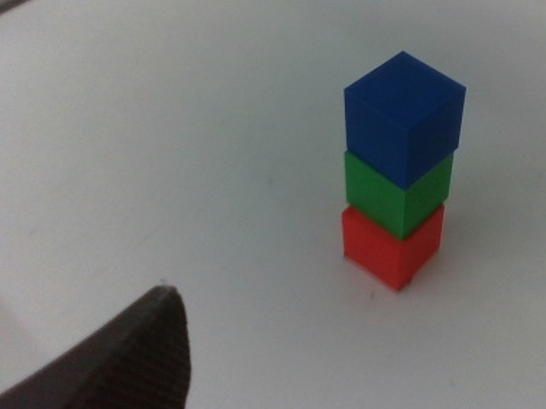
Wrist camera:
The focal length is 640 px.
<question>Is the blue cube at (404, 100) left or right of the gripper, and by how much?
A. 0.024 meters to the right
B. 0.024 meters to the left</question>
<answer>A</answer>
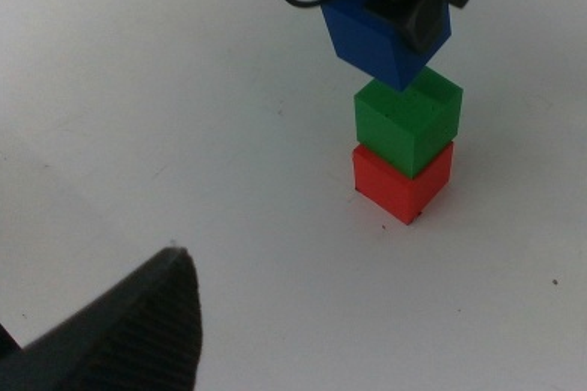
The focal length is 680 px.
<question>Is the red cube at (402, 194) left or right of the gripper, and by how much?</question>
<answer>0.016 meters to the right</answer>
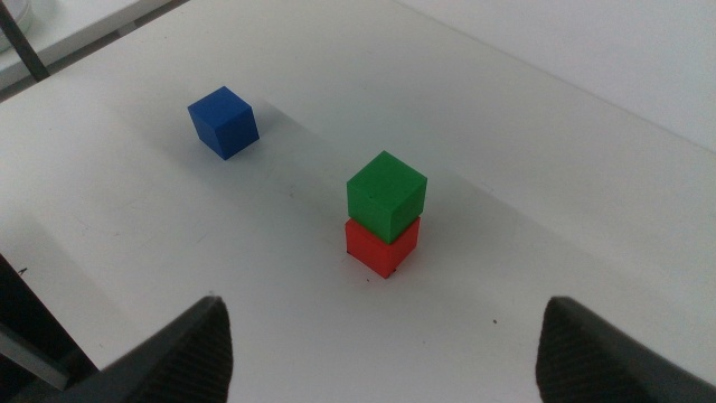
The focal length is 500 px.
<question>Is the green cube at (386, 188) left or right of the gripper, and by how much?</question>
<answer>0.017 meters to the right</answer>
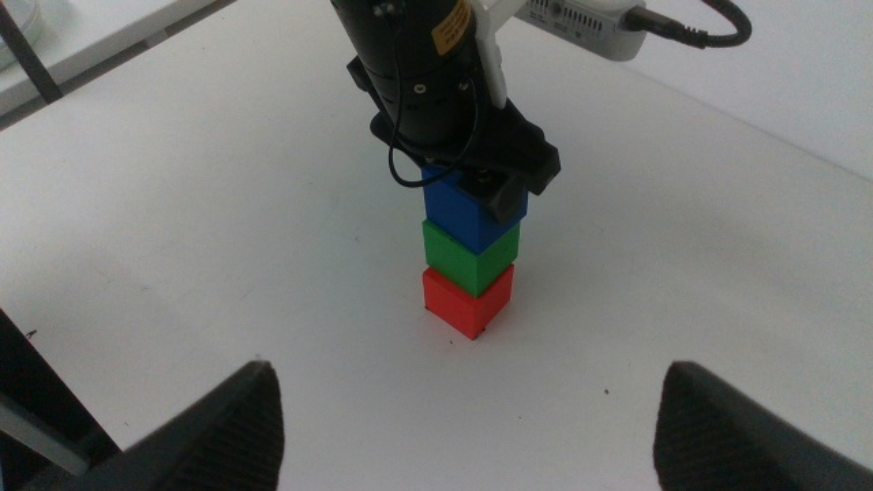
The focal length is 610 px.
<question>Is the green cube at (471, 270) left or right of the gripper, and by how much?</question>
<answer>0.017 meters to the right</answer>
